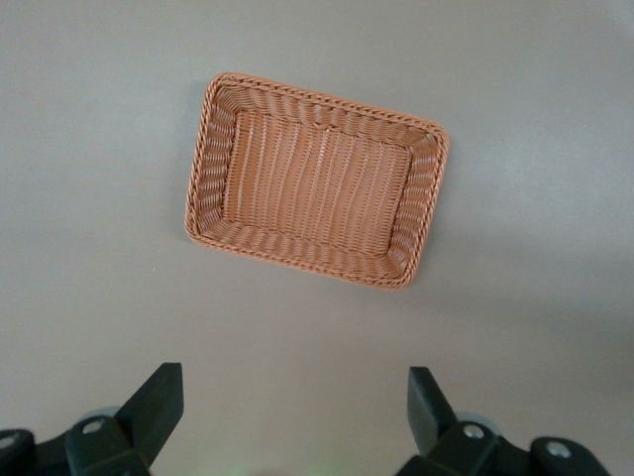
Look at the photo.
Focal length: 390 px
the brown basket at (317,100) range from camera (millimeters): 525
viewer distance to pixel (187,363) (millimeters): 655
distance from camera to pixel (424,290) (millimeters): 629
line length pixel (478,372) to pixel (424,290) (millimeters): 177
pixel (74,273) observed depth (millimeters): 631
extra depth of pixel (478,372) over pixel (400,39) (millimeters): 88
